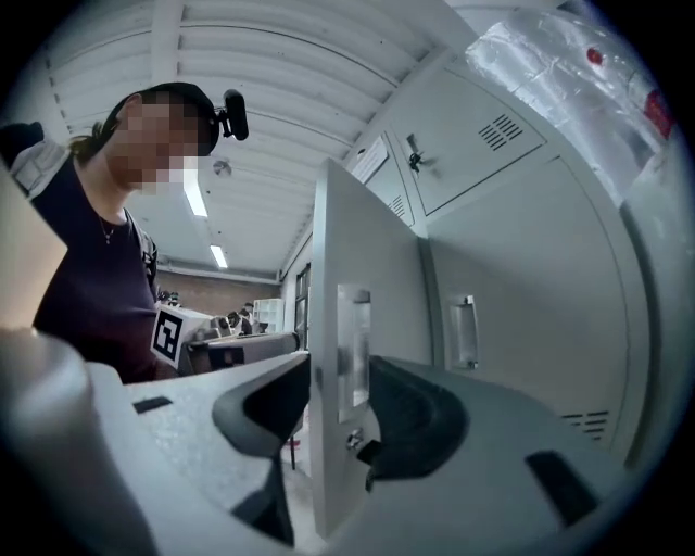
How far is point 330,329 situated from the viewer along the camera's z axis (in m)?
0.108

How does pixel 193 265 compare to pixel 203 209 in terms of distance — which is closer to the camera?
pixel 203 209

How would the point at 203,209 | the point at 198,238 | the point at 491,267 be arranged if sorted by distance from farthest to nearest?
the point at 198,238
the point at 203,209
the point at 491,267

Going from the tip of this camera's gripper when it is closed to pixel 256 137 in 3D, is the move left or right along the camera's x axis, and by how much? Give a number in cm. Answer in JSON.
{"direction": "left", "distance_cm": 81.2}

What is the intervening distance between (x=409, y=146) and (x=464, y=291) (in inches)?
15.41

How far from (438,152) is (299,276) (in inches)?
167.97

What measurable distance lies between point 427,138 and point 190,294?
569.8 centimetres

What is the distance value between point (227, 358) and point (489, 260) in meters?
0.361

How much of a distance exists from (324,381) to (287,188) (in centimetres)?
231.4

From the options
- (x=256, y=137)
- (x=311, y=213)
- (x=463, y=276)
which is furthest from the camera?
(x=311, y=213)

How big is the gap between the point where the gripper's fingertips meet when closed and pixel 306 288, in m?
3.610

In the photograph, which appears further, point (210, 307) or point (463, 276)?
point (210, 307)

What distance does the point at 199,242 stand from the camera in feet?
9.619

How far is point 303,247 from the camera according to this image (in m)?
3.047

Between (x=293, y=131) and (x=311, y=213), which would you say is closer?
(x=293, y=131)

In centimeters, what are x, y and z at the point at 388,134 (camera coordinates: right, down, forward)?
(16.0, -47.8, 43.1)

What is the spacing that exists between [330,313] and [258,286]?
16.861 ft

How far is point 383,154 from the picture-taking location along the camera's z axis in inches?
17.43

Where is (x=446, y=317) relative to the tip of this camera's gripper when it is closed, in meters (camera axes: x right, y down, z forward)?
(0.185, 0.013, 0.136)

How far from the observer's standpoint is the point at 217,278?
4.173 m

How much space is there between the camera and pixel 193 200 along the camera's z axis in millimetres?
1438

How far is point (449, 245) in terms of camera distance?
0.834ft

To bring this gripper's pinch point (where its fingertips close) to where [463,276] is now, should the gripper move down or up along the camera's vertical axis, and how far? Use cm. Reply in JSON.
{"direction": "up", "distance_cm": 5.6}

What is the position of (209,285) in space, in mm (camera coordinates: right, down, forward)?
(-3790, 206, 4029)

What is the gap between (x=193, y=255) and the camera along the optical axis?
3.453 metres

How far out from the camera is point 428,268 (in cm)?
28.8

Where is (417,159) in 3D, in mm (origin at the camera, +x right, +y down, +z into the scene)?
(174, -267, 301)
